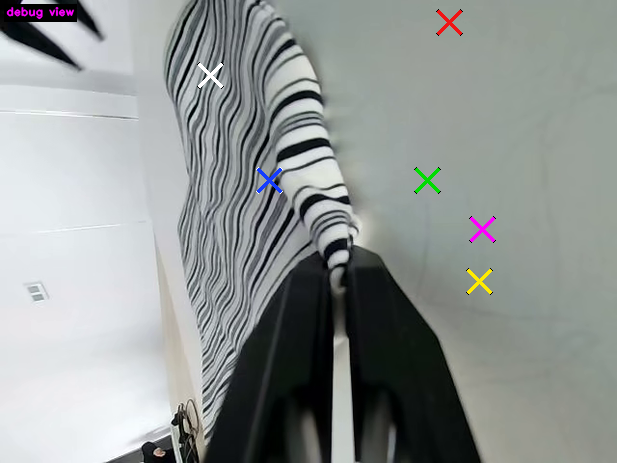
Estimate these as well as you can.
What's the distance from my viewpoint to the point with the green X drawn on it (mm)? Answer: 78
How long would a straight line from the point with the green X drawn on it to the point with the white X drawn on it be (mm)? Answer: 142
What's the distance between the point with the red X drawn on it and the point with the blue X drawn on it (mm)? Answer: 82
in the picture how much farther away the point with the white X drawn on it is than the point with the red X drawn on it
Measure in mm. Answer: 92
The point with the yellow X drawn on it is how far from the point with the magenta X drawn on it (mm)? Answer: 13
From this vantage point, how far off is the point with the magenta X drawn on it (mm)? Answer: 71
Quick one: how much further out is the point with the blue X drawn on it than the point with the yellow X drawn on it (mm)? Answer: 52
